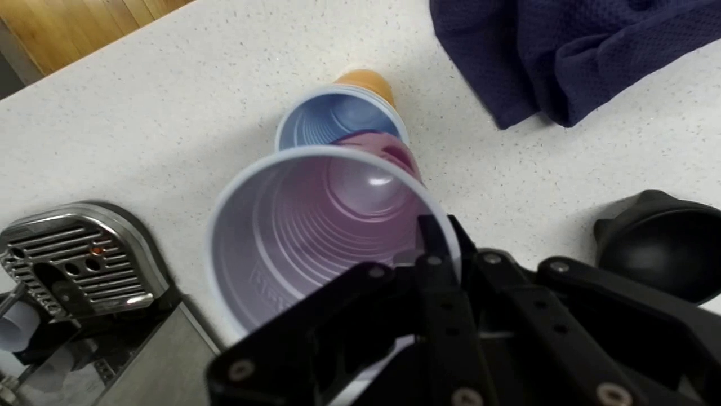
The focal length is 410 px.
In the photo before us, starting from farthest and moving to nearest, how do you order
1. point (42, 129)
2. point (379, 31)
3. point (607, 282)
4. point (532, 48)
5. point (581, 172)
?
point (42, 129) → point (581, 172) → point (379, 31) → point (532, 48) → point (607, 282)

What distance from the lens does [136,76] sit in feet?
1.337

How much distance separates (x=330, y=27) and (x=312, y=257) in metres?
0.240

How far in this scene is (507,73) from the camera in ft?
1.192

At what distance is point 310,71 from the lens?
0.387 m

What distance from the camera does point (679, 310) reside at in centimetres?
10.0

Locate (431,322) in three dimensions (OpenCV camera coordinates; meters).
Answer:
(0.015, 0.027, 0.092)

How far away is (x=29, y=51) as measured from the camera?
126.1 cm

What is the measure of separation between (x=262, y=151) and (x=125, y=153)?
0.508 ft

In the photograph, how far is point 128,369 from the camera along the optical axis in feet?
1.414

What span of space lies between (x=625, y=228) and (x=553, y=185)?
74mm

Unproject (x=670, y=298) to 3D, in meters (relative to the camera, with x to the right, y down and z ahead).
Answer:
(0.079, 0.024, 0.106)

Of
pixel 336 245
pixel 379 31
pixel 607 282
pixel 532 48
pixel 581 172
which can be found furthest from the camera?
pixel 581 172

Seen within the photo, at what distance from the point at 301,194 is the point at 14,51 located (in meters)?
1.544

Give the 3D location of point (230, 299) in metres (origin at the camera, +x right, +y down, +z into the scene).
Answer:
(-0.053, 0.038, 0.166)

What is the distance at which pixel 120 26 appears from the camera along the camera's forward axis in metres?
1.210

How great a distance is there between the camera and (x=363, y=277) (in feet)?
0.385

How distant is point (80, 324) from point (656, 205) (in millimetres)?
676

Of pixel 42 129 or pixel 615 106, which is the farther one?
pixel 42 129

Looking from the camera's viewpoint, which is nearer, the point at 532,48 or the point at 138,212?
the point at 532,48

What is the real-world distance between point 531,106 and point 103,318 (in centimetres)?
56.5

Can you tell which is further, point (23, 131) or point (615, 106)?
point (23, 131)

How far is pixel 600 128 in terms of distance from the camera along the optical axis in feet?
1.260
